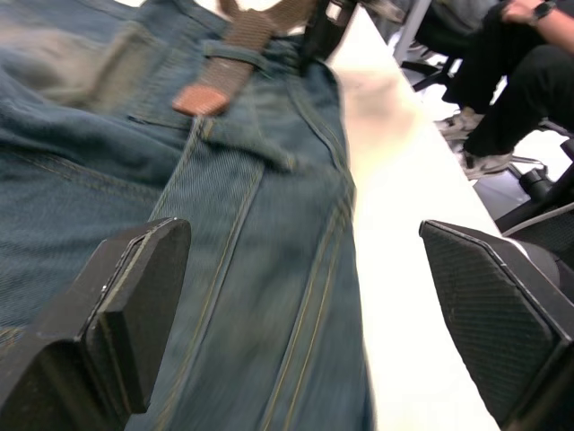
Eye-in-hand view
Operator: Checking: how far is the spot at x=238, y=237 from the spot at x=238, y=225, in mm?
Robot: From the spot at x=238, y=237 to the spot at x=238, y=225 it is 8 mm.
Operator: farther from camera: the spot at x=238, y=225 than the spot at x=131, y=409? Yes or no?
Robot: Yes.
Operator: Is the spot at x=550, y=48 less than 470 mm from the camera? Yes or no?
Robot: No.
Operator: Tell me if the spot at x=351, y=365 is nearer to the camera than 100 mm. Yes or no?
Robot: No.
